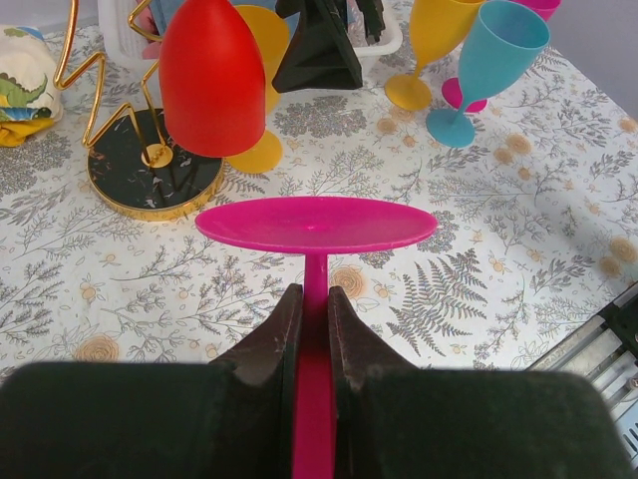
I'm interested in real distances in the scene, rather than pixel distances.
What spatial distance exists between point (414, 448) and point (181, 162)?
47.1 centimetres

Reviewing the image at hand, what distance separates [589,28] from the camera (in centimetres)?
68.8

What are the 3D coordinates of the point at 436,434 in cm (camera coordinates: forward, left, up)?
(3.1, -0.9, -1.5)

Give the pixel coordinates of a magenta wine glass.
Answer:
(318, 224)

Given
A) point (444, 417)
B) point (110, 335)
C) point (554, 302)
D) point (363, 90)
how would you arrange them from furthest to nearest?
point (363, 90) > point (554, 302) > point (110, 335) > point (444, 417)

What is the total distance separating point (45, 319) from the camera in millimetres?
374

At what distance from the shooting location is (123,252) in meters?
0.416

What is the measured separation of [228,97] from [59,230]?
0.277 meters

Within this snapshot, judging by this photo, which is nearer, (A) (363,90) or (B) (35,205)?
(B) (35,205)

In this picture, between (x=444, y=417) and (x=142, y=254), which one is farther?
(x=142, y=254)

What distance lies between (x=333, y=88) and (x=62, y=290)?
1.087ft

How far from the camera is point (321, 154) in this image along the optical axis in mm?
516

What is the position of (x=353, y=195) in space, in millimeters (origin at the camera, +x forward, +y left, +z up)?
(494, -41, 63)

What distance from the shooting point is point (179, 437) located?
0.031 metres

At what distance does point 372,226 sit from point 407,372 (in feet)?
0.321

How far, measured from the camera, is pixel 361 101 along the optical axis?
57.1cm

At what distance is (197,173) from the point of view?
45.2 centimetres

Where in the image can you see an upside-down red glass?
[210, 80]

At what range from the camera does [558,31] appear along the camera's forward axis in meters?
0.726
